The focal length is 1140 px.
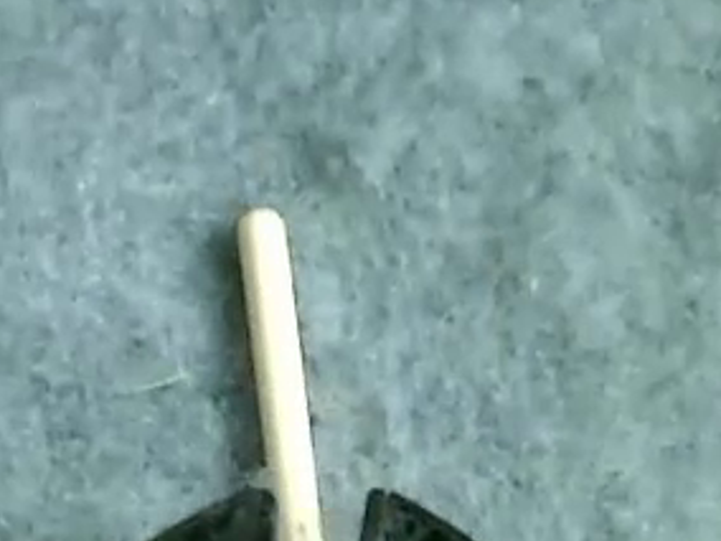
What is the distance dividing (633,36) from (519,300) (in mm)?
35

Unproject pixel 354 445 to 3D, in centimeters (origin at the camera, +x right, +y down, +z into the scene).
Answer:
(-0.1, 2.2, 14.2)

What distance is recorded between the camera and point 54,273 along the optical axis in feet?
0.457

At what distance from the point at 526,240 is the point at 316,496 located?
0.135 ft

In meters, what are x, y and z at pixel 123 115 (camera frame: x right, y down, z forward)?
(-0.029, -0.019, 0.139)

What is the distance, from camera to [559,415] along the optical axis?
14.3 cm

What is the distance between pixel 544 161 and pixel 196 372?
50 millimetres

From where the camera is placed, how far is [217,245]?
0.140 metres

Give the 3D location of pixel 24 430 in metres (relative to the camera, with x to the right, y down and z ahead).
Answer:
(-0.041, 0.020, 0.140)

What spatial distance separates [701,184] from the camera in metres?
0.143

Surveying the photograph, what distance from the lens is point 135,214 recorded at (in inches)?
5.50

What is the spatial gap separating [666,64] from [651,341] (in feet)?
0.113

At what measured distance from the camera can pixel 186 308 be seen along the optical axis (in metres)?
0.140

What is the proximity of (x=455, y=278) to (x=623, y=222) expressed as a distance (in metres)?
0.022

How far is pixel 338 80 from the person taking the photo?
14.0 centimetres

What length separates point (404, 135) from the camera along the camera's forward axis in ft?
0.463

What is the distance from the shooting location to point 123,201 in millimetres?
139
